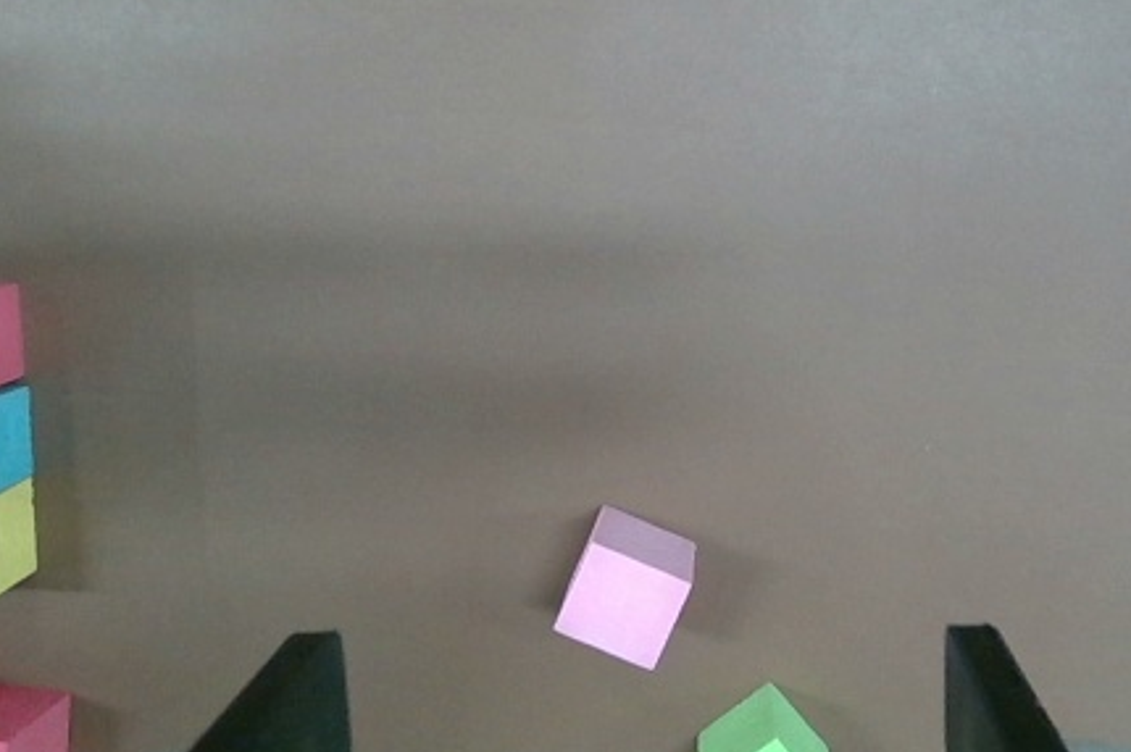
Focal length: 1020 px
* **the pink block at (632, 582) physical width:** 6.5 cm
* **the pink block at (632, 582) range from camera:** 58.1 cm
